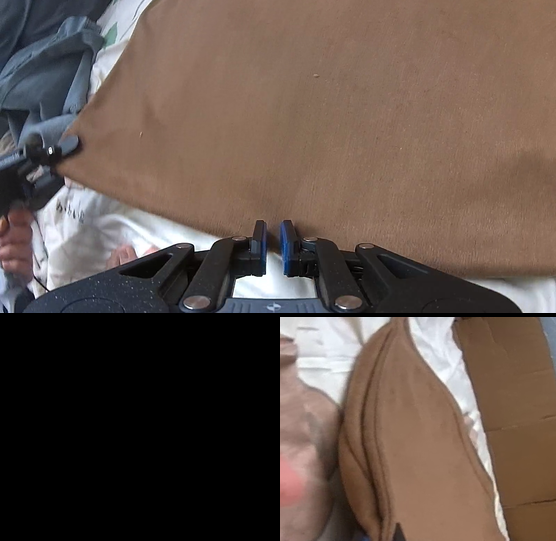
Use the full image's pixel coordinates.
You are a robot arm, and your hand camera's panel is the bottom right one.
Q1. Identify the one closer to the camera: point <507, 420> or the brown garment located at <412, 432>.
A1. the brown garment located at <412, 432>

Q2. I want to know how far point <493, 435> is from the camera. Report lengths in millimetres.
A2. 797 millimetres

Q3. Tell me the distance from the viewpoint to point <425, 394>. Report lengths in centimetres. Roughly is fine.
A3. 37 centimetres

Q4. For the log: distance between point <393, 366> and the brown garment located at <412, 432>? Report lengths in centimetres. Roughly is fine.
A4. 7 centimetres

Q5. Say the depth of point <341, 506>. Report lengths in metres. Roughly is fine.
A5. 0.21 metres

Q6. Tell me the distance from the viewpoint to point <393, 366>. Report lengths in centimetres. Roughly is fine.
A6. 31 centimetres

